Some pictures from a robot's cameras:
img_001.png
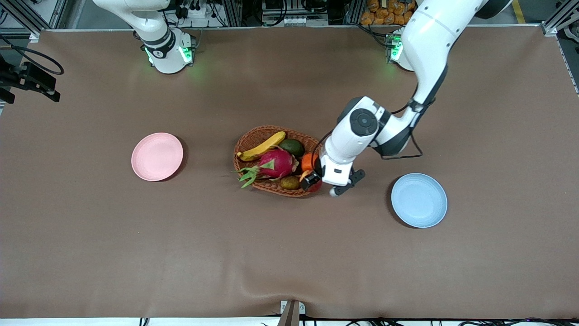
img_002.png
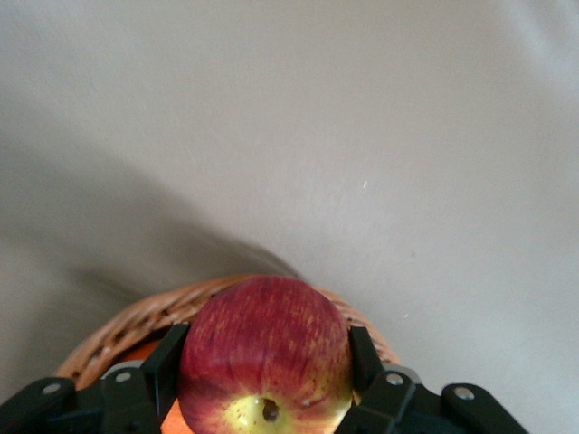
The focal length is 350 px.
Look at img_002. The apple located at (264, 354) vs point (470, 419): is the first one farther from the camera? Yes.
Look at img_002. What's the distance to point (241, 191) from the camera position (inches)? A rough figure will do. About 10 inches.
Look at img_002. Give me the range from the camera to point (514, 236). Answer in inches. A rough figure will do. About 14 inches.
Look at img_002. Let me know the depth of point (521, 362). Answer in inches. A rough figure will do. About 15 inches.
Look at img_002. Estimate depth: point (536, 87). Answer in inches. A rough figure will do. About 12 inches.
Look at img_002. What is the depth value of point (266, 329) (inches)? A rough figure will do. About 5 inches.
